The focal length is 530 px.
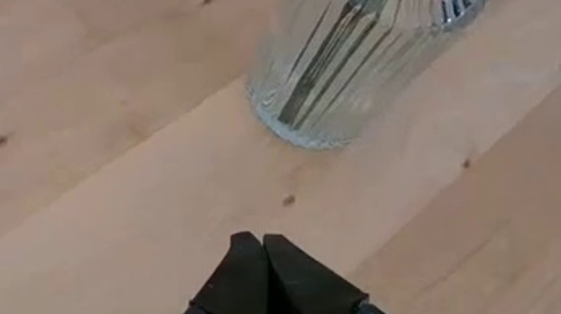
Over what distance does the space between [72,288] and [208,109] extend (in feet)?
0.310

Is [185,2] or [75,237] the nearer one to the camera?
[75,237]

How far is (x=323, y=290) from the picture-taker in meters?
0.079

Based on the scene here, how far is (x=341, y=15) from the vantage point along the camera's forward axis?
16.4 cm

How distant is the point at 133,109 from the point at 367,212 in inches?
4.31

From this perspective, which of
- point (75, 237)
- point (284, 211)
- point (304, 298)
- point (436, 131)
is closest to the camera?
point (304, 298)

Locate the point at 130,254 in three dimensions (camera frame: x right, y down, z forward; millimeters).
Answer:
(-58, 38, 197)

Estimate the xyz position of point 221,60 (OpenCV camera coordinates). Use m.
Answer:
(-0.028, -0.044, 0.241)

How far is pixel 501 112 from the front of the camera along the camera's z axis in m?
0.272

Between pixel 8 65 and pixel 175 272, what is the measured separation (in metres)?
0.114

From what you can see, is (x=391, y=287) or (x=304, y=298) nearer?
(x=304, y=298)

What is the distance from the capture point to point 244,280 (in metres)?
0.081

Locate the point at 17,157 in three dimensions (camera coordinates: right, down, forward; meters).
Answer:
(-0.106, 0.000, 0.199)

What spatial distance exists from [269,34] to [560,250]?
0.162 metres

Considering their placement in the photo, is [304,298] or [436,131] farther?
[436,131]

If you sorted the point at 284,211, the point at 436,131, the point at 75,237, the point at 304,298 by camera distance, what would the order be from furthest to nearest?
the point at 436,131 > the point at 284,211 > the point at 75,237 > the point at 304,298

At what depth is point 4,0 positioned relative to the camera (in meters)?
0.223

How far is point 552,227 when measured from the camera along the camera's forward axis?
25.4 cm

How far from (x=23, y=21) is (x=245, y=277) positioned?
0.636 ft

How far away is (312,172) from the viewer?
23.2 cm

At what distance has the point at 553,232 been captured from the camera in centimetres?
25.3

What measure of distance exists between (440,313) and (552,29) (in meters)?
0.173

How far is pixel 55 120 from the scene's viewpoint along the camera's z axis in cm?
20.9
